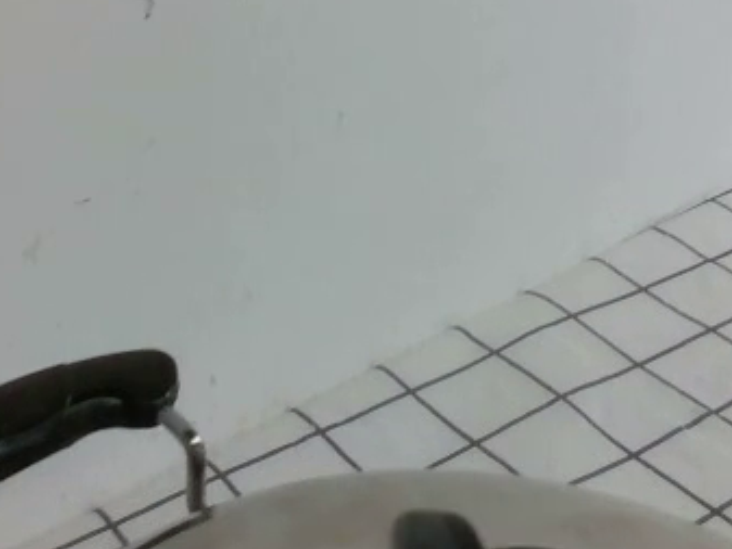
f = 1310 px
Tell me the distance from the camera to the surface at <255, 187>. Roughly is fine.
around 48 centimetres
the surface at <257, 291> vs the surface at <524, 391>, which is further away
the surface at <524, 391>
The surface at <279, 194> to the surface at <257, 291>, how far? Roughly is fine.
around 4 centimetres
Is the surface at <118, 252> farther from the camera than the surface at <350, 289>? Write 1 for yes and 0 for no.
0
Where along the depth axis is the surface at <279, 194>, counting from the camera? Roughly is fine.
around 49 centimetres
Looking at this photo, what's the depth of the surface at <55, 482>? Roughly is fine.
around 51 centimetres
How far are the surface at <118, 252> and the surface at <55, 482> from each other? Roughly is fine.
around 12 centimetres
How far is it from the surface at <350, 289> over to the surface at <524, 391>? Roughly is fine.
around 11 centimetres
